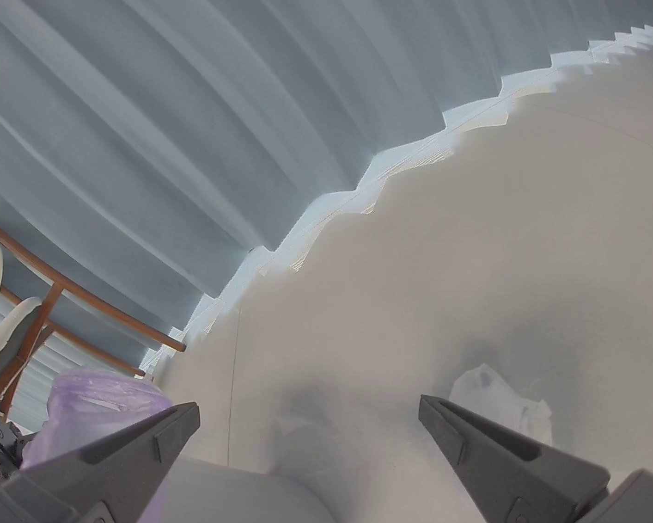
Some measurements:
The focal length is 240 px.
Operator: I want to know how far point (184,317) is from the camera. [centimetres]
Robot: 64.1
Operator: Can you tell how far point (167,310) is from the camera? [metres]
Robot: 0.607
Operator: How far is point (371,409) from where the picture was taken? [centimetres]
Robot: 22.6
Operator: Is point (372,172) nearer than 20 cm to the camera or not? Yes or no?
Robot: No.
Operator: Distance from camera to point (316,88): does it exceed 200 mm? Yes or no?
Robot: Yes.
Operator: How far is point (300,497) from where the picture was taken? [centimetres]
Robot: 16.1
